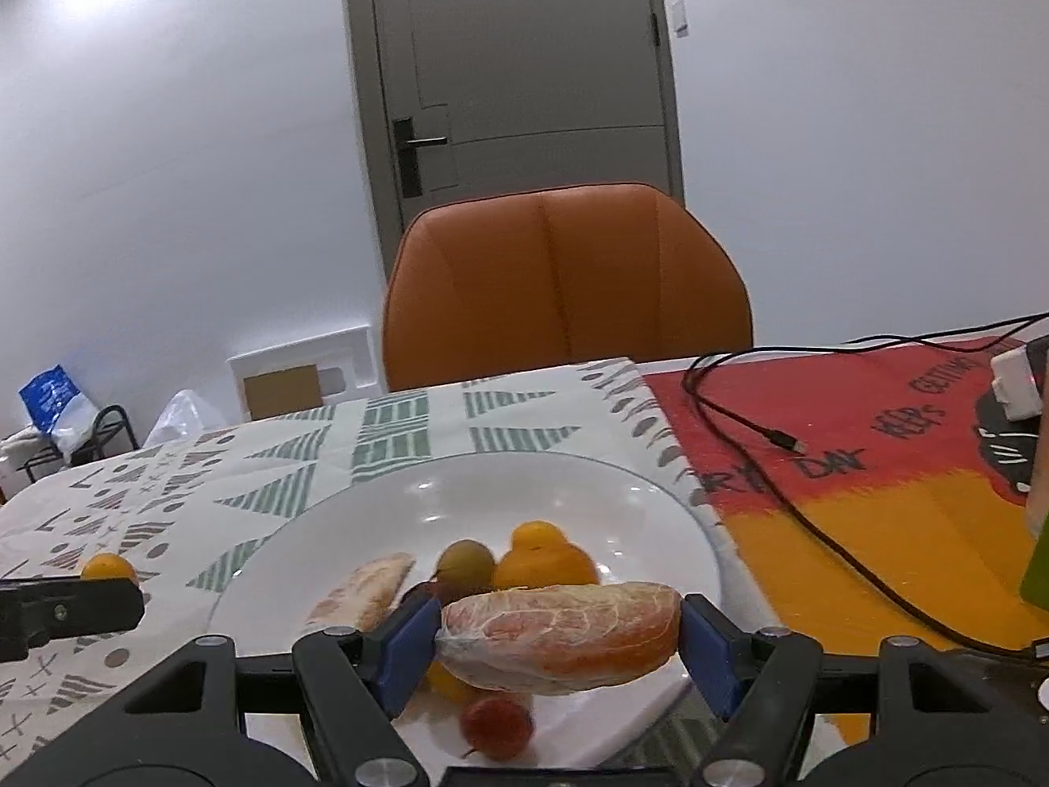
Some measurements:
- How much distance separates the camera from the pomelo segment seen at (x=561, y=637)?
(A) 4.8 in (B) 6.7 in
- (A)
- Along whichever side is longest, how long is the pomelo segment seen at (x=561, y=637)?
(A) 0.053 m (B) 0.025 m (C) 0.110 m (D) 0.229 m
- (A)
